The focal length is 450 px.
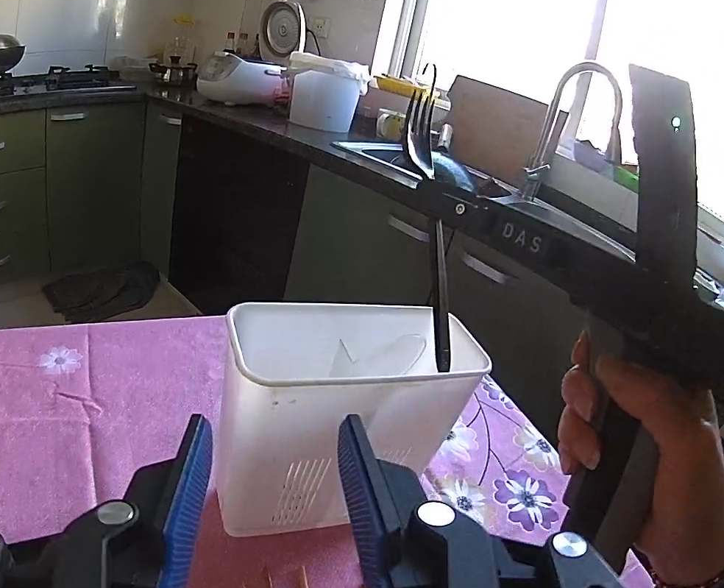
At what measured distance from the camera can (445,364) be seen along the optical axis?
258 millimetres

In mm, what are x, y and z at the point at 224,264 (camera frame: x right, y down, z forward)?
(-438, -97, 1401)

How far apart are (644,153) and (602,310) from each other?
63 mm

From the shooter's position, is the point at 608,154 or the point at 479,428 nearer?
the point at 479,428

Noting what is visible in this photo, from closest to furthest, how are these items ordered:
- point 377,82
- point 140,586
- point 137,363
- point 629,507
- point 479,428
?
point 140,586
point 629,507
point 137,363
point 479,428
point 377,82

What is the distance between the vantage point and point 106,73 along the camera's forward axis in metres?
1.554

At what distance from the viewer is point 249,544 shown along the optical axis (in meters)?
0.269

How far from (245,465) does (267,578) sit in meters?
0.099

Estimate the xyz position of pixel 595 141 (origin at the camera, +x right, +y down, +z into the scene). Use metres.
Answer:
(0.740, -0.465, 1.213)

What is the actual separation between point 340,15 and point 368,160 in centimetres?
91.2

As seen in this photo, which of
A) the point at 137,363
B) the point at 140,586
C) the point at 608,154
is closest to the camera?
the point at 140,586

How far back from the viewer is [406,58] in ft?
5.122

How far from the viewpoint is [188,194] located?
1431 millimetres

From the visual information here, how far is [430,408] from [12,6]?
2.151 meters

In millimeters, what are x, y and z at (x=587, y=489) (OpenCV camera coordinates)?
(110, 87, 179)

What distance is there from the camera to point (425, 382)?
0.750ft

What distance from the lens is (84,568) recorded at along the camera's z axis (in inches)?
2.17

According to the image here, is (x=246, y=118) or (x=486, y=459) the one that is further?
(x=246, y=118)

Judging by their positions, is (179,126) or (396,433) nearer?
(396,433)

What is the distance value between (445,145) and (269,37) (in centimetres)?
82.9

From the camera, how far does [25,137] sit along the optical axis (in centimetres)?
115.4

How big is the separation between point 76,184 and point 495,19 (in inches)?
64.09

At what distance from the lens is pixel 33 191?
1.270m
